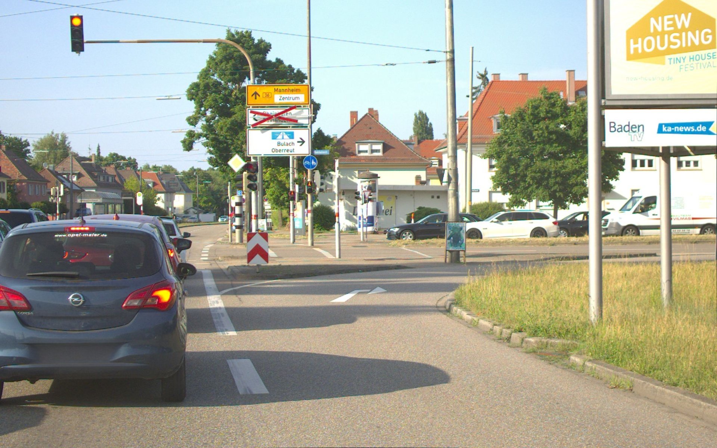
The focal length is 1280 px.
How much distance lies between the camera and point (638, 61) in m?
15.7

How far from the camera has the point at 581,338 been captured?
48.9 ft

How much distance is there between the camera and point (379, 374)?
41.2 ft

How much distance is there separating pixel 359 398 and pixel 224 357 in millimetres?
3227

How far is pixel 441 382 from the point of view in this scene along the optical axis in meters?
12.0

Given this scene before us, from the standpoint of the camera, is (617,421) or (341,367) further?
(341,367)

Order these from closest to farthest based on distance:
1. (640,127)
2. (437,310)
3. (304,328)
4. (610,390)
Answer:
(610,390), (640,127), (304,328), (437,310)

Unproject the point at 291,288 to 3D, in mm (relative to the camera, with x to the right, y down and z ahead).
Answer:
(-1338, 1426, 26617)

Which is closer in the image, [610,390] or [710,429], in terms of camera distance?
[710,429]

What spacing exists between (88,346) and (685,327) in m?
8.19

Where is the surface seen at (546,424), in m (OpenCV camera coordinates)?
(1.44, 1.54, 9.67)

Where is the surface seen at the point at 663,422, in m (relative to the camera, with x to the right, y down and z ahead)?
(2.37, 1.56, 9.90)

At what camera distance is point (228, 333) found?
16.7 m

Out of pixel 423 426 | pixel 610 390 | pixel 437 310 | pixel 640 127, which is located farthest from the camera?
pixel 437 310

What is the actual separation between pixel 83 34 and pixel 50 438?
105 feet

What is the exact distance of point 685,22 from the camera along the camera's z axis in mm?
15688

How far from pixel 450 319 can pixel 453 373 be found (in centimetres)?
659

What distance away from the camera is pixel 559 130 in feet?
260

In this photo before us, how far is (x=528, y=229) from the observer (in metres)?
57.5

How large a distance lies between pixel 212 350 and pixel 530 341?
3.79 m

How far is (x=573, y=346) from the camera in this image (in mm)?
14784

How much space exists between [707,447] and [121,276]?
451 cm

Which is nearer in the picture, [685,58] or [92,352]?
[92,352]
